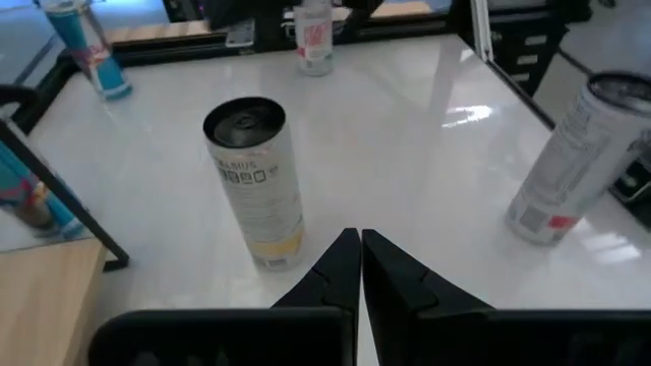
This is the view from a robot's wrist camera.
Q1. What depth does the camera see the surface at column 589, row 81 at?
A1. 9.5 inches

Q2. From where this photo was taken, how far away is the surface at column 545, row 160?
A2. 11.1 inches

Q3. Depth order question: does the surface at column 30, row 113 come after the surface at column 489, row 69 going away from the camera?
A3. No

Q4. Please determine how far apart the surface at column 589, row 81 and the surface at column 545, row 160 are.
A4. 2.7 inches

